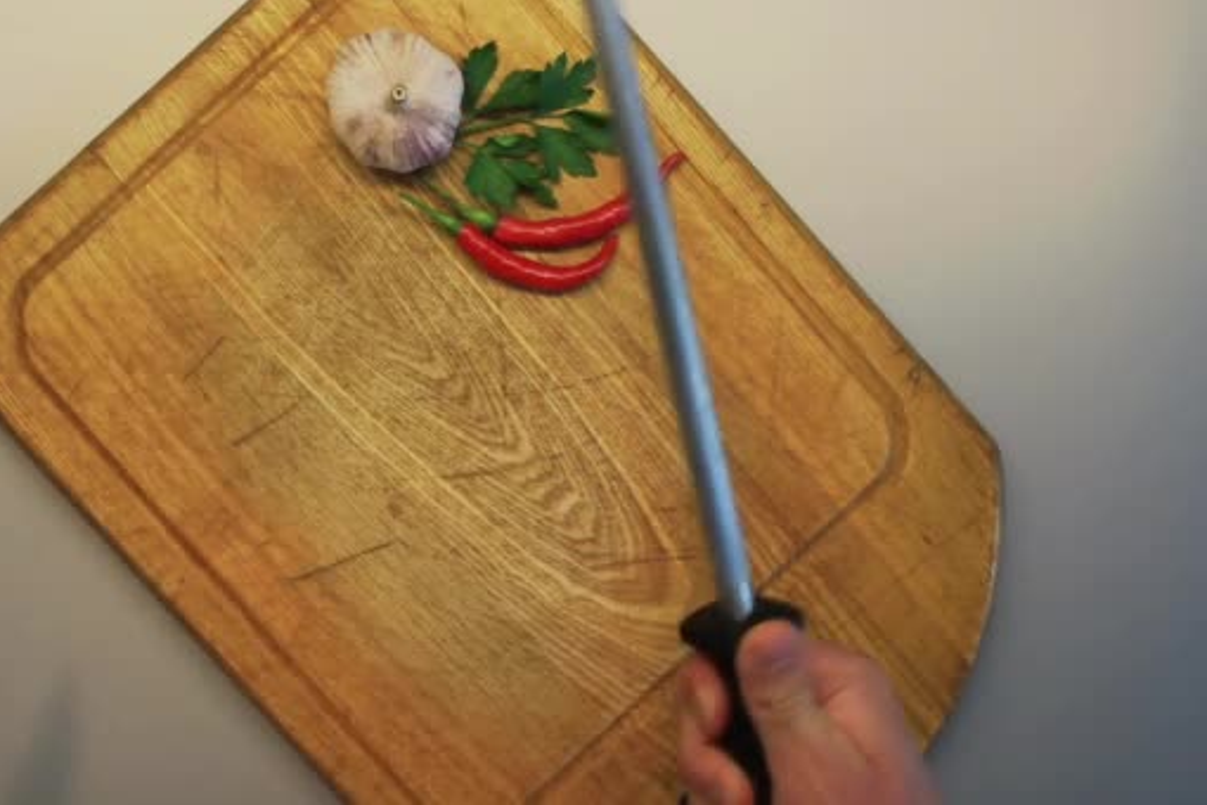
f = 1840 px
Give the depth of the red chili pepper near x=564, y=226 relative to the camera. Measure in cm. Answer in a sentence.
The camera is separated from the red chili pepper near x=564, y=226 by 68.5 cm.
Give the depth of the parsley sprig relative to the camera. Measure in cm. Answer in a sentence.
The camera is separated from the parsley sprig by 69.0 cm.
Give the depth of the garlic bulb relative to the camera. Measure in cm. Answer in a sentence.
The camera is separated from the garlic bulb by 65.7 cm.
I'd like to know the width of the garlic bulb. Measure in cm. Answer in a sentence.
The garlic bulb is roughly 5.2 cm across.
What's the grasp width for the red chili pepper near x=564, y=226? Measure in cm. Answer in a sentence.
The red chili pepper near x=564, y=226 is roughly 1.1 cm across.
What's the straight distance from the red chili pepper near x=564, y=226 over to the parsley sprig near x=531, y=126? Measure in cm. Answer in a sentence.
The 3D distance between the red chili pepper near x=564, y=226 and the parsley sprig near x=531, y=126 comes to 4.0 cm.
